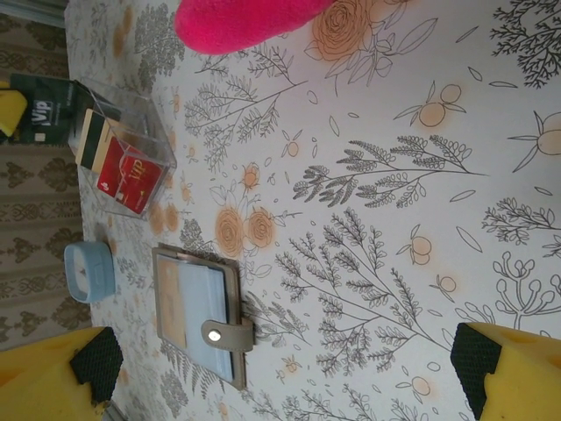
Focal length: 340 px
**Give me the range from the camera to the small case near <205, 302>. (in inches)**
11.6 inches.

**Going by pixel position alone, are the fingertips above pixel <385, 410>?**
Yes.

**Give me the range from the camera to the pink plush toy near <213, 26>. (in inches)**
6.6 inches.

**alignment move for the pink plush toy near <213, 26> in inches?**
Left: 1.4 inches, up: 3.3 inches.

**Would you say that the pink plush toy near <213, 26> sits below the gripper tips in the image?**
No.

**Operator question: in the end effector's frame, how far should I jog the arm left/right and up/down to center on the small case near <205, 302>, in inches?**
Left: 2.6 inches, down: 4.9 inches.

